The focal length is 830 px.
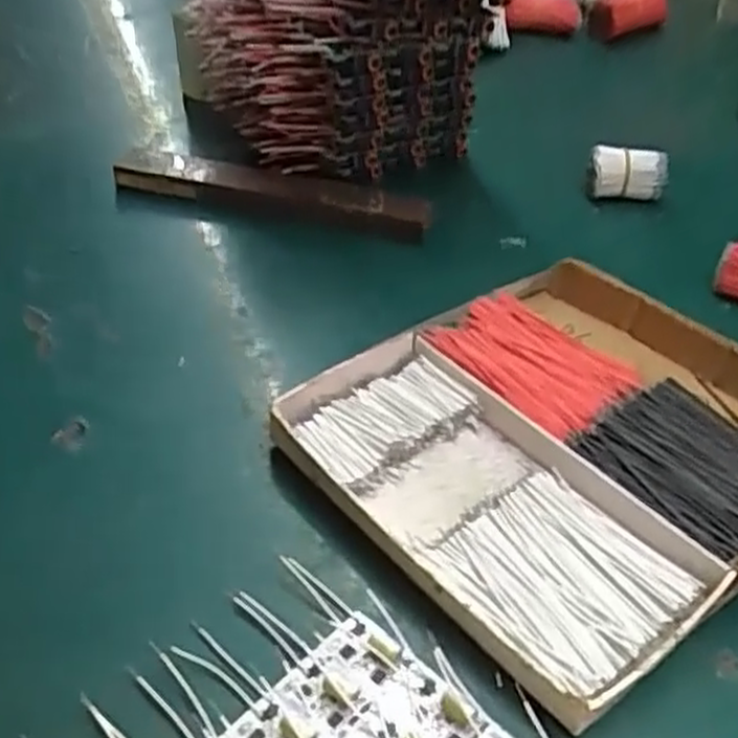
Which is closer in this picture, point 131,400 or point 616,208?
point 131,400

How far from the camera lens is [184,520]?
35.6 centimetres

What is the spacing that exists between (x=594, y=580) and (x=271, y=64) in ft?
1.18

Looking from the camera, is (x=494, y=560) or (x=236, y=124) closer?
(x=494, y=560)

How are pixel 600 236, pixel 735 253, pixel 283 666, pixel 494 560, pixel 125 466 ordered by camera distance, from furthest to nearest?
pixel 600 236 → pixel 735 253 → pixel 125 466 → pixel 494 560 → pixel 283 666

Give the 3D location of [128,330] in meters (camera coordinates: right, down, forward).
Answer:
(-0.130, -0.021, 0.448)

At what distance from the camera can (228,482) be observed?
1.223ft

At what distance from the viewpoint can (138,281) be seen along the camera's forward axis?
18.76 inches

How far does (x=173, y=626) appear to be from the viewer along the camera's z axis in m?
0.31

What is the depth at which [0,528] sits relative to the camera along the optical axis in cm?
35.7

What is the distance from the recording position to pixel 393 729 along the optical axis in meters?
0.29

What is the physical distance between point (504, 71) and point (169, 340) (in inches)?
19.14

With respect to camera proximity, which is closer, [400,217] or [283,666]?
[283,666]

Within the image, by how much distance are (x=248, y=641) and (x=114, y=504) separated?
97mm

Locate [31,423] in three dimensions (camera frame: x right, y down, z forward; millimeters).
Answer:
(-162, 26, 400)

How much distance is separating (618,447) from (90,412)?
251 millimetres

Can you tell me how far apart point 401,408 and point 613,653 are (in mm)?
146

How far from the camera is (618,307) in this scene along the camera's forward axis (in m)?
0.45

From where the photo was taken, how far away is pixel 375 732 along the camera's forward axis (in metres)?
0.29

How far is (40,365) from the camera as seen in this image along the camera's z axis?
17.00 inches

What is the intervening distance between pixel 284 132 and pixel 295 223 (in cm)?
7.1

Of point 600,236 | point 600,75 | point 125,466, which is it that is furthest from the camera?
point 600,75

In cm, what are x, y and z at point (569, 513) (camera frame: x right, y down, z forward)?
(8.6, 6.2, 35.2)
